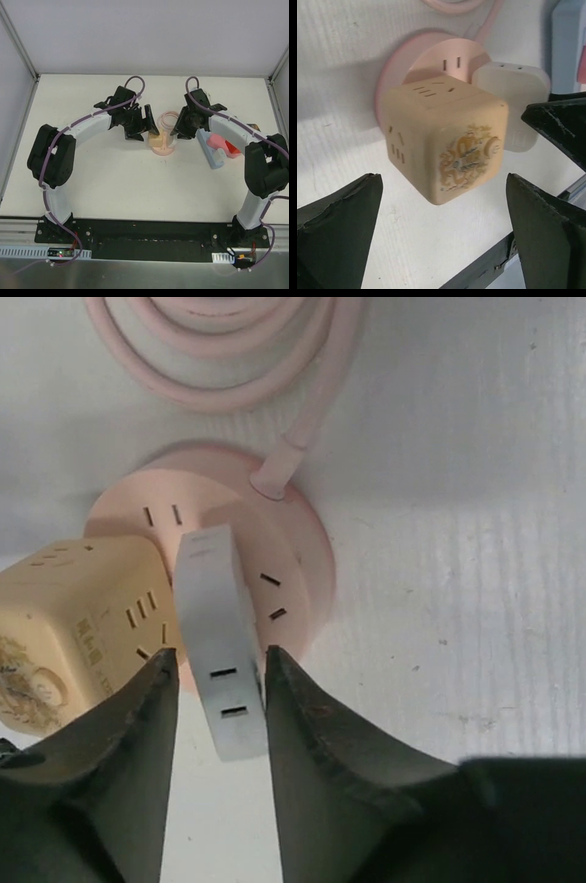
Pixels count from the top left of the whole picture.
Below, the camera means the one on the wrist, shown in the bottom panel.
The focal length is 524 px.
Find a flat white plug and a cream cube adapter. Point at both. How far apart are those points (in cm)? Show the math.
Flat white plug: at (217, 603), depth ≈ 14.4 cm
Cream cube adapter: at (55, 633), depth ≈ 15.3 cm
Gap in the image plane ≈ 4.9 cm
Depth gap = 15.3 - 14.4 = 0.9 cm
Distance = √(gap in the image plane² + depth gap²) = √(4.9² + 0.9²) = 5.0 cm
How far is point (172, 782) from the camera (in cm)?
31.7
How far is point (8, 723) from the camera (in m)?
0.192
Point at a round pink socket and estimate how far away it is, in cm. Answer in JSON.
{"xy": [298, 547], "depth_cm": 18.3}
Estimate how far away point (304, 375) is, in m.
0.172
